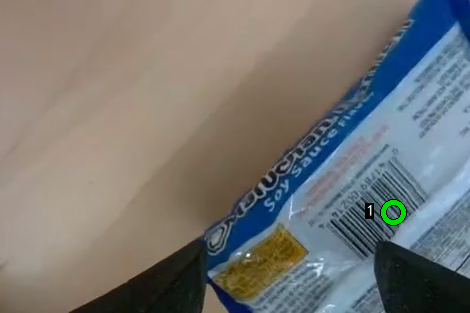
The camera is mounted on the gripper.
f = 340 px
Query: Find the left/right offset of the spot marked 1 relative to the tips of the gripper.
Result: right: 3.5 centimeters
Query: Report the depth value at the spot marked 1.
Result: approx. 11.6 centimeters
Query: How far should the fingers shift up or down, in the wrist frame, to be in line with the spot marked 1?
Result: up: 1.0 centimeters
